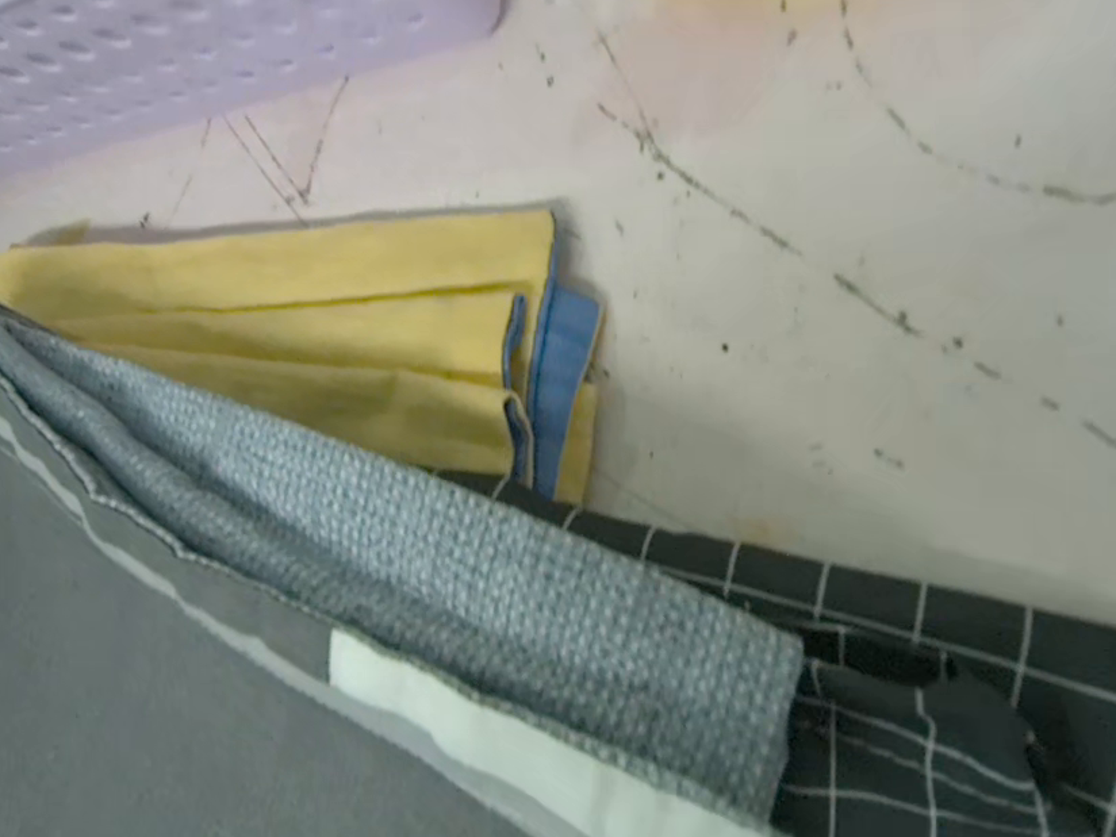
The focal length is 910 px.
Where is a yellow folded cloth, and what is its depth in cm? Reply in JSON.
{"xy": [305, 304], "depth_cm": 25.3}
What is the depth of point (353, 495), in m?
0.189
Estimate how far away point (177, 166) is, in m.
0.308
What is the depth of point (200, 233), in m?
0.298
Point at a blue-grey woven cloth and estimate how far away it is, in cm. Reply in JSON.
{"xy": [441, 571], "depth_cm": 17.8}
